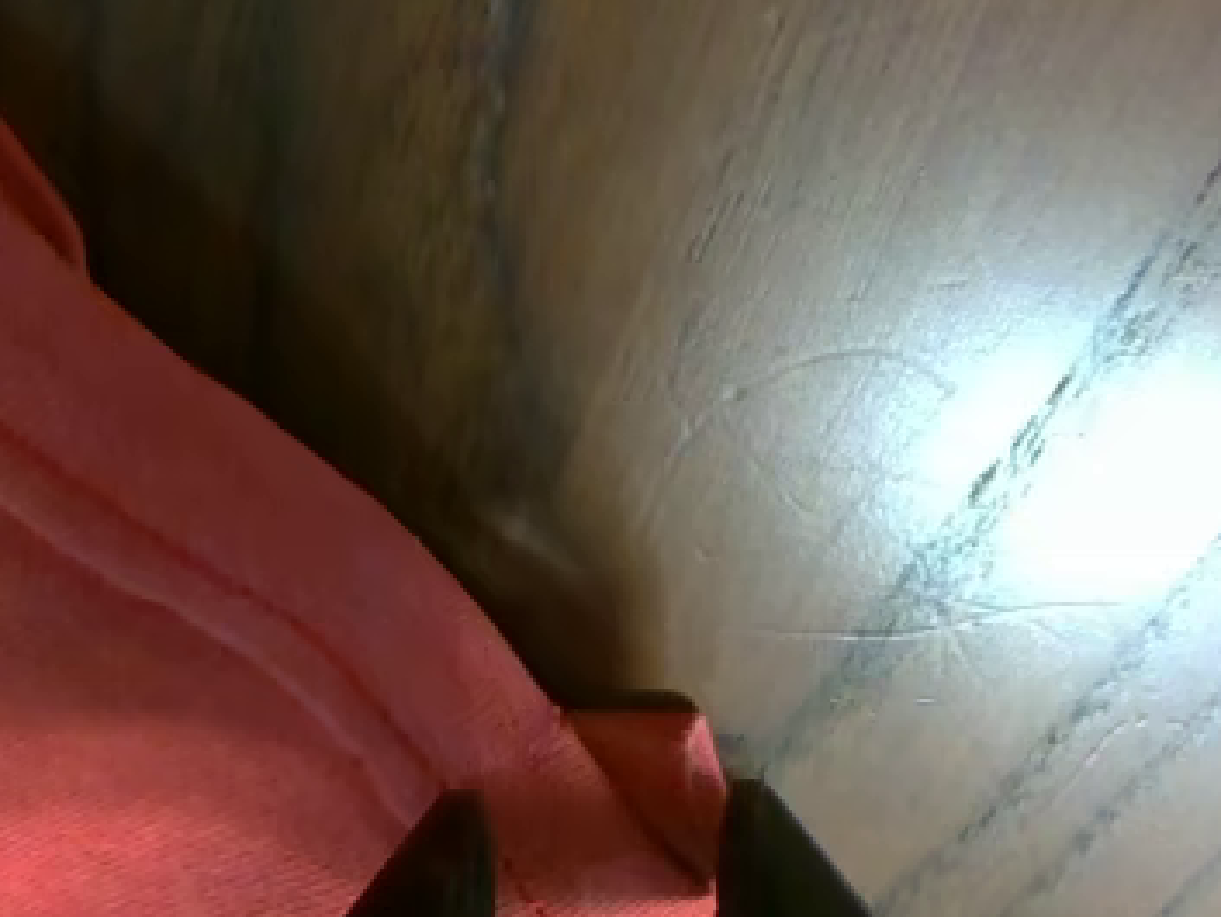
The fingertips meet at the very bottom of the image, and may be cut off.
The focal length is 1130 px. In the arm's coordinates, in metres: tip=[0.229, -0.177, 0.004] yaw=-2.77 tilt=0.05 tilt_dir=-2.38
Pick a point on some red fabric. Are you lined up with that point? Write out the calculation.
Red fabric: at (5, 690)
Where the gripper would land: (595, 872)
Gap right in the picture ≈ -0.048 m
Gap up in the picture ≈ 0.017 m
Picture right, in the arm's axes = (cos(yaw), sin(yaw)) = (cos(-2.77), sin(-2.77)) = (-0.932, -0.363)
Picture up, in the arm's axes = (-sin(yaw), cos(yaw)) = (0.363, -0.932)
Move = gap right × picture right + gap up × picture up = -0.048 × (-0.932, -0.363) + 0.017 × (0.363, -0.932) = (0.051, 0.002) m
Target = tip + move = (0.229, -0.177) + (0.051, 0.002) = (0.280, -0.175) m
Length of the move = √(0.051² + 0.002²) = 0.051 m
Lined up (within 0.02 m)? 0.051 ≥ 0.02, so no
